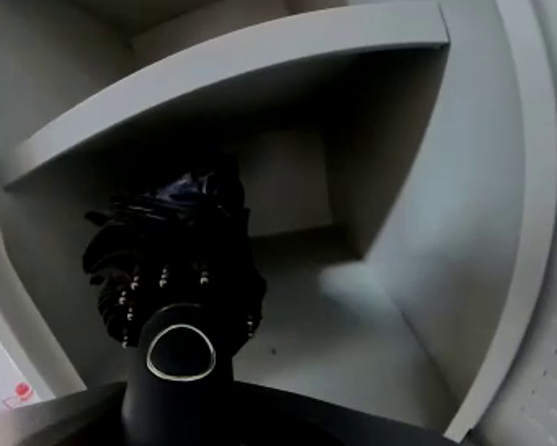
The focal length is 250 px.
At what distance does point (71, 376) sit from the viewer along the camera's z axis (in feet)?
0.387

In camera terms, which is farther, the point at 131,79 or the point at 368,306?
the point at 368,306

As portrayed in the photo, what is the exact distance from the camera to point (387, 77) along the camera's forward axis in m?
0.175

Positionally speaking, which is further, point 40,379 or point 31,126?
point 31,126

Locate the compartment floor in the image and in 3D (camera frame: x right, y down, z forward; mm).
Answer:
[365, 316], at (87, 87, 238)

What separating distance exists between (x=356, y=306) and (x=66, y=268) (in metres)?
0.274

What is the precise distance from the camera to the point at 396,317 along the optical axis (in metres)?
0.227

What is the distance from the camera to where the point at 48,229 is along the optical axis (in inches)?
5.12

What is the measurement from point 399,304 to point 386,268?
4.3cm

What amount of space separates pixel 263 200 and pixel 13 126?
1.290ft

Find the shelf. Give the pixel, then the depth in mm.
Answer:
(226,71), 105 mm

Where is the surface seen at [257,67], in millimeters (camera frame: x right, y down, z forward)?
(-6, -70, 106)

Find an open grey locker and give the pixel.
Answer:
(454, 218)

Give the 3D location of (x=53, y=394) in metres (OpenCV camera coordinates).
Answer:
(-0.154, 0.125, 0.101)

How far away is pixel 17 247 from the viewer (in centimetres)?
10.0

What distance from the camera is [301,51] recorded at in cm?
10.6

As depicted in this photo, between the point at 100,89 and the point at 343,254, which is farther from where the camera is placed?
the point at 343,254

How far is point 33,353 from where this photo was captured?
0.311ft

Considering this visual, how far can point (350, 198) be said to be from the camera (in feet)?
1.166

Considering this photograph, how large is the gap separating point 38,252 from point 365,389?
259 mm

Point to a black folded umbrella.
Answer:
(169, 273)
